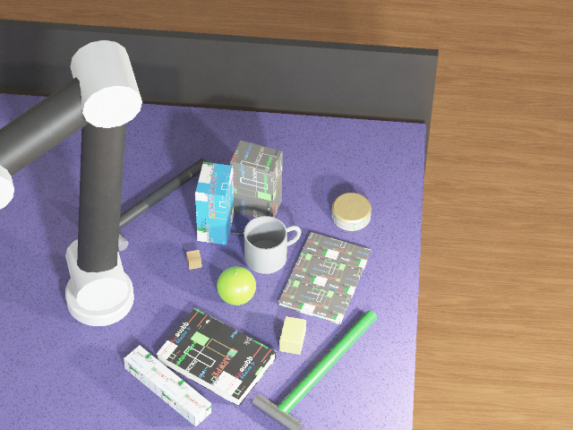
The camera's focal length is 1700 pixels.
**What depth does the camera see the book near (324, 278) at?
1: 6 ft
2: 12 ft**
2

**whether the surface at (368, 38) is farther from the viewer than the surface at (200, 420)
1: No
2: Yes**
2

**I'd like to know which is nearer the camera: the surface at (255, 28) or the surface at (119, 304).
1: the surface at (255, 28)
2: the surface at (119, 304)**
2

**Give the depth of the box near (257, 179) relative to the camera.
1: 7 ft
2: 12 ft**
2

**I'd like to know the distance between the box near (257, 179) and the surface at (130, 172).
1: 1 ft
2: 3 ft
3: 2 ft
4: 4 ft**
1

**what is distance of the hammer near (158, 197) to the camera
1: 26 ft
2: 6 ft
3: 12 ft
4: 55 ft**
3

